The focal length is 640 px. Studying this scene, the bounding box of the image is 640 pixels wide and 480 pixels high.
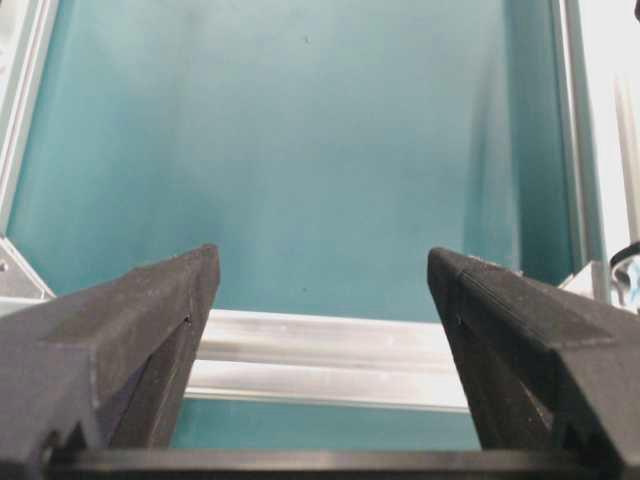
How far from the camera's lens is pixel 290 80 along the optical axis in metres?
0.298

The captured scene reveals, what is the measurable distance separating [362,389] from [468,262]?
3.90 inches

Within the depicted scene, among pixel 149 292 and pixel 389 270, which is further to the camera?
pixel 389 270

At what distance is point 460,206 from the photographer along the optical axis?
0.924 ft

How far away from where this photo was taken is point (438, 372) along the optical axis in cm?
23.2

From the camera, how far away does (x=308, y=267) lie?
27.0 cm

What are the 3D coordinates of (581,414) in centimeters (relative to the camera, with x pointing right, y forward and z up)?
(3.7, 8.7, -2.4)

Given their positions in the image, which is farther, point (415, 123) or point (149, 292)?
point (415, 123)

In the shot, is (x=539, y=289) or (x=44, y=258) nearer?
(x=539, y=289)

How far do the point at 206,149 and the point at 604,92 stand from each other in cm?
17.8

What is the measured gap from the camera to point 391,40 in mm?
307

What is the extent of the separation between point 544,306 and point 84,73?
248 mm

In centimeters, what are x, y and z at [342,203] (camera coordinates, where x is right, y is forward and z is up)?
(1.5, 28.0, 1.4)

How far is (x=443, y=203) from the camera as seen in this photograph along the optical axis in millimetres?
282

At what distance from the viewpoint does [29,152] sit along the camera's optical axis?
27.8 cm

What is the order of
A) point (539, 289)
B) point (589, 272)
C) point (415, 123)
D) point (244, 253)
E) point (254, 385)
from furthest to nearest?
point (415, 123), point (244, 253), point (589, 272), point (254, 385), point (539, 289)

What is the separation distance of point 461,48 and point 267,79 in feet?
0.313

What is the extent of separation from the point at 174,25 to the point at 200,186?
0.084m

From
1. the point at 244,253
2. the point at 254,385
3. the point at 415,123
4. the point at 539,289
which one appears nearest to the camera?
the point at 539,289

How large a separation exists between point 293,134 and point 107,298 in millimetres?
180

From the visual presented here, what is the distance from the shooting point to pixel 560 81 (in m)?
0.300

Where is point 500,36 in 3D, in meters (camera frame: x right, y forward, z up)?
(0.094, 0.311, 0.098)

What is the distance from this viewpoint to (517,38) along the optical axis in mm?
311
